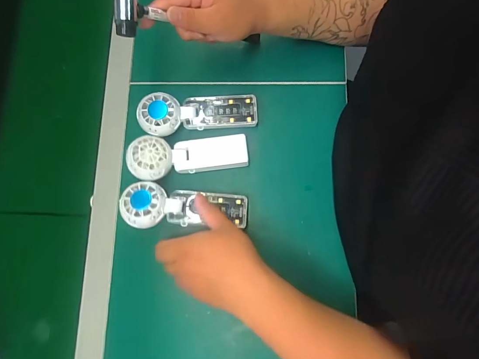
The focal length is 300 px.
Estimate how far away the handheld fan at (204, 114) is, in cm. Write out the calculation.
Edge pixels: (136, 114), (257, 114)
Physical size ≈ 18.1 cm
Apparent size = 257 − 136 = 121 px
Depth = focal length × physical size ÷ apparent size = 300 × 18.1 ÷ 121 = 44.9 cm
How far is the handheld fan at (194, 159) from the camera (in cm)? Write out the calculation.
Edge pixels: (125, 158), (248, 156)
Physical size ≈ 17.7 cm
Apparent size = √((248 − 125)² + (158 − 156)²) = 123 px
Depth = focal length × physical size ÷ apparent size = 300 × 17.7 ÷ 123 = 43.2 cm
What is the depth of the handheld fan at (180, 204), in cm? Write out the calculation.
Edge pixels: (118, 204), (248, 204)
Physical size ≈ 18.0 cm
Apparent size = 248 − 118 = 130 px
Depth = focal length × physical size ÷ apparent size = 300 × 18.0 ÷ 130 = 41.5 cm
